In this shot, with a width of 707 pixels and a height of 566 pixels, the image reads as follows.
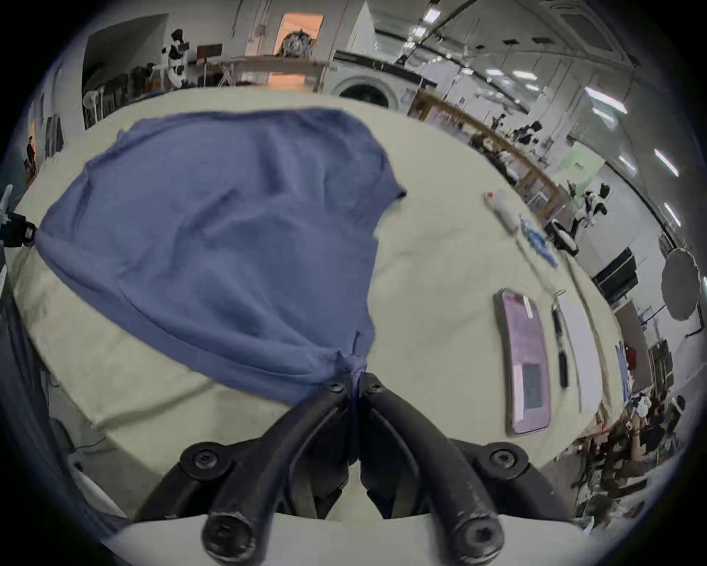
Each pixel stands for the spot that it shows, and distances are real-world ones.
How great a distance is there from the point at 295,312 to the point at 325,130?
319mm

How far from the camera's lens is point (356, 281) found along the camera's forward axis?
0.551ft

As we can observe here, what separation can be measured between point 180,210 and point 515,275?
1.399ft

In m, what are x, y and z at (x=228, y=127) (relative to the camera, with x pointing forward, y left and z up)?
(0.269, 0.229, 0.285)

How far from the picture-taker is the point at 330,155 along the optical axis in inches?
10.52

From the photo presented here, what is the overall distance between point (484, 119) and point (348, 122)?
7.45 meters

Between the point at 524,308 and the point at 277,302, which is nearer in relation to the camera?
the point at 277,302

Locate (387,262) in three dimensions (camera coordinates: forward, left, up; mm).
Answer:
(185, -31, 18)

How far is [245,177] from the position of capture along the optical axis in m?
0.21

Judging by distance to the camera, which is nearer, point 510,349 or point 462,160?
point 510,349

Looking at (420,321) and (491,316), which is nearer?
(420,321)

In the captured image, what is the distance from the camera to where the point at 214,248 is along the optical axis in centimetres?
15.6

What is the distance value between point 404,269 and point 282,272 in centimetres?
10.6

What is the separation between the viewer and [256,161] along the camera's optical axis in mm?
227

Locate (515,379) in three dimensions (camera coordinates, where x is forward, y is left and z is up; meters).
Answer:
(0.145, -0.153, -0.091)

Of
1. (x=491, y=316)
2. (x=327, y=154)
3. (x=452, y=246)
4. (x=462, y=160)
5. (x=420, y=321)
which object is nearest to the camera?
(x=420, y=321)

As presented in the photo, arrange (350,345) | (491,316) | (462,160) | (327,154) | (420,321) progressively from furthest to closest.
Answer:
(462,160)
(327,154)
(491,316)
(420,321)
(350,345)

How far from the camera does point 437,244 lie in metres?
0.22

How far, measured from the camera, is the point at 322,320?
0.477ft

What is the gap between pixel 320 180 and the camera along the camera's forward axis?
0.23 metres

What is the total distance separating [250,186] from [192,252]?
10.2cm

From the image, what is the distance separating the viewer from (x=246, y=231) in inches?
6.67

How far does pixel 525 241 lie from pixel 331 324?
41.8 cm
